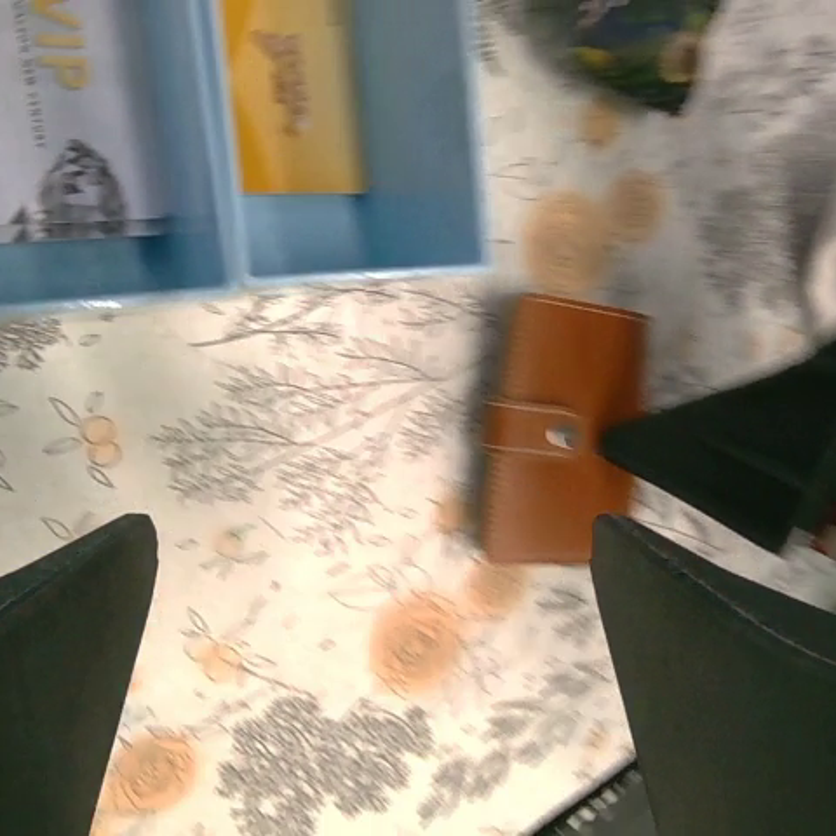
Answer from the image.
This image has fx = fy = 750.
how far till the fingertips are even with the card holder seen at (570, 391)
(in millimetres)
115 mm
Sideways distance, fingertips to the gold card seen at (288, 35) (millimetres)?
30 mm to the left
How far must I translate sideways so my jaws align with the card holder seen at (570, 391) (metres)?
0.073 m to the right
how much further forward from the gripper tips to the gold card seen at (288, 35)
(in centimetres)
16.9 cm
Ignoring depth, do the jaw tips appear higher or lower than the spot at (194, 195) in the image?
lower
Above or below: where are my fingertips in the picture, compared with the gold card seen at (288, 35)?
below
